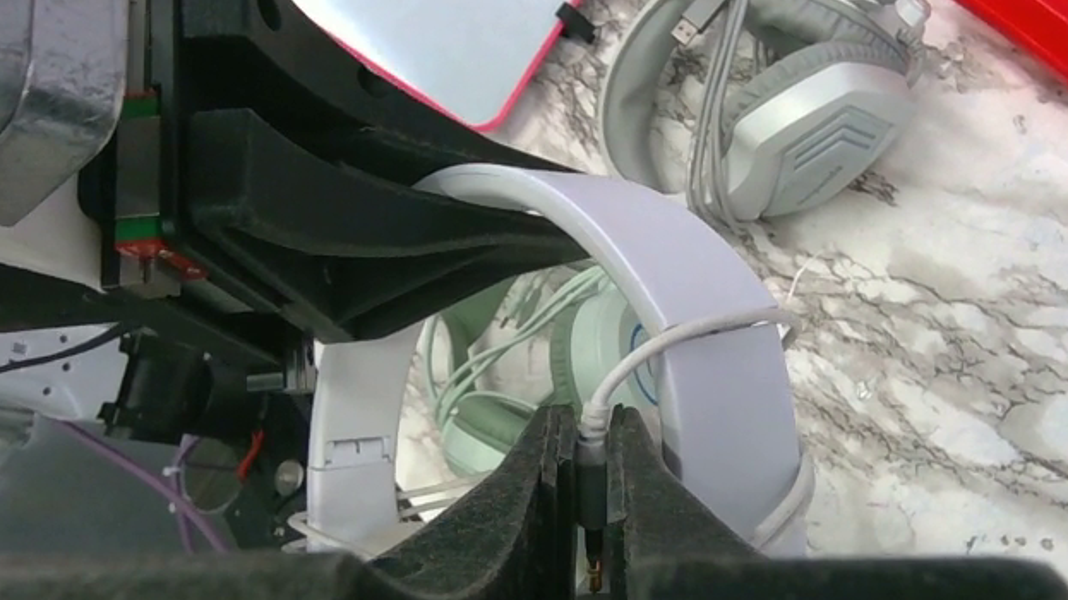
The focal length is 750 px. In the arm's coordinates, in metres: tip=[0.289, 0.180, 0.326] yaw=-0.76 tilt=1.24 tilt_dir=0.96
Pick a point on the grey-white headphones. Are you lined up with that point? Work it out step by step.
Grey-white headphones: pixel (796, 134)
Going straight down, the gripper lands at: (841, 524)
Error right in the image: about 0.011 m (measured in the arm's xy plane; from this camera angle, the point appears left of the landing spot)
Error up in the image: about 0.195 m
Image right, in the arm's axes = (cos(yaw), sin(yaw)) = (cos(-0.76), sin(-0.76)) = (0.725, -0.689)
Image up, in the arm's axes = (-sin(yaw), cos(yaw)) = (0.689, 0.725)
Move = error right * image right + error up * image up = 0.011 * (0.725, -0.689) + 0.195 * (0.689, 0.725) = (0.142, 0.134) m
Goal = tip + move = (0.289, 0.180) + (0.142, 0.134) = (0.431, 0.314) m
Length of the move = sqrt(0.142^2 + 0.134^2) = 0.195 m
Lined up (within 0.02 m)? 0.195 >= 0.02, so no
